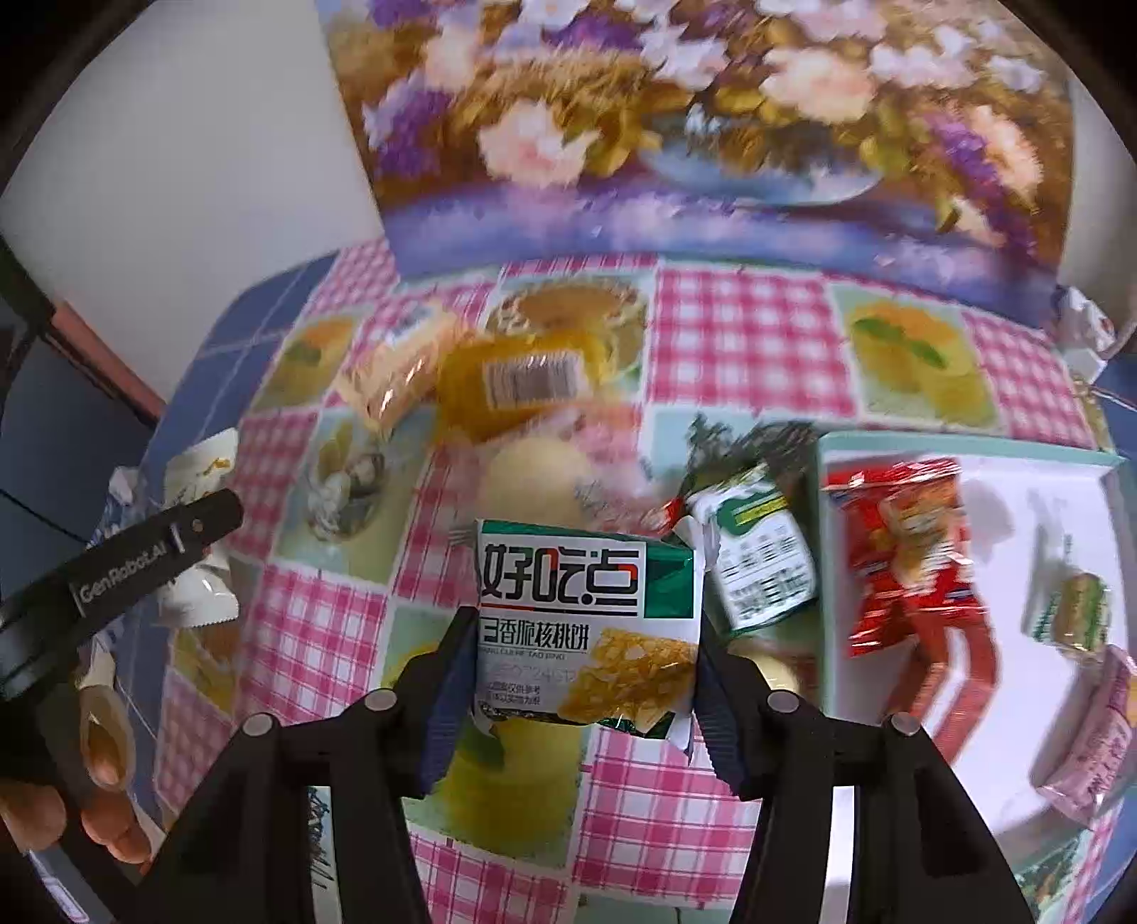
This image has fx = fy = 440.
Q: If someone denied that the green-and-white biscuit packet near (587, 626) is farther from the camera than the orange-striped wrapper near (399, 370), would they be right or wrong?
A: right
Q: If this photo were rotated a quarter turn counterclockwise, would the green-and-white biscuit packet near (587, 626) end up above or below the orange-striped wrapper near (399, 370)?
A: above
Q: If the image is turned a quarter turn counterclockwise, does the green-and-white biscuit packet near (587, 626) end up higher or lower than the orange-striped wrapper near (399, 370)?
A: higher
